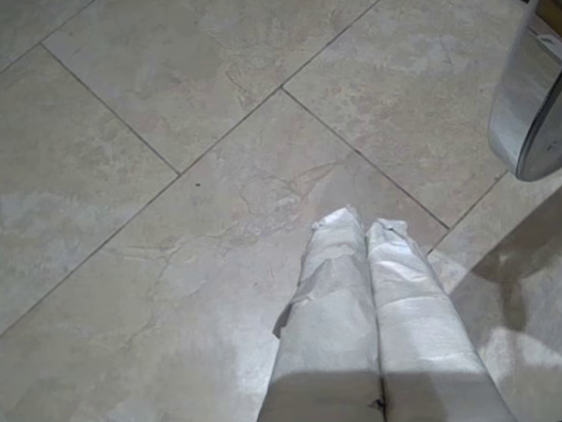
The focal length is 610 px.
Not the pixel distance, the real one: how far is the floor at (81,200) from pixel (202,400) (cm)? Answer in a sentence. They're about 33.5 centimetres apart.
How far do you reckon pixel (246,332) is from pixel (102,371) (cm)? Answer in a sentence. It comes to 19.3 centimetres.
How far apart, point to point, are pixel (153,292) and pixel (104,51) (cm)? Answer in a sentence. They're about 40.1 centimetres apart.
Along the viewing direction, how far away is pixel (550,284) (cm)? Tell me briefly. Estimated at 80.3 centimetres.
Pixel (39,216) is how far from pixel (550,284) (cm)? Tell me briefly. Roughly 71.2 centimetres in a straight line.
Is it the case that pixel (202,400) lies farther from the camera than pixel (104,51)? No.
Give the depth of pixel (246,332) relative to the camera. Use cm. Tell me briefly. Around 80.0 centimetres.
